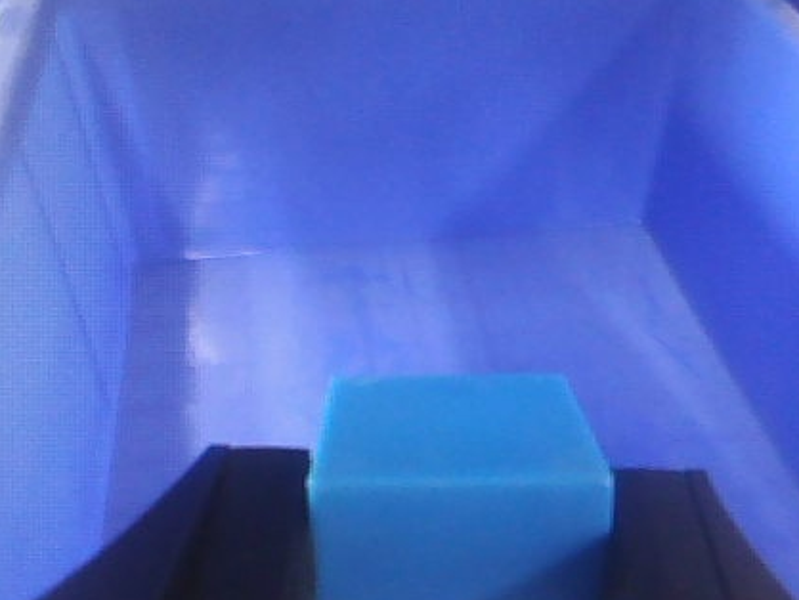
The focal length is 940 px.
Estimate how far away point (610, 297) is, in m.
0.533
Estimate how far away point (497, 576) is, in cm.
10.4
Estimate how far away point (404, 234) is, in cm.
55.5
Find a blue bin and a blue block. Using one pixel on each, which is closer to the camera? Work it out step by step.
Blue bin: pixel (239, 182), depth ≈ 51.5 cm
Blue block: pixel (461, 490), depth ≈ 10.1 cm
Comparison: 10.1 < 51.5
Closer to the camera: blue block
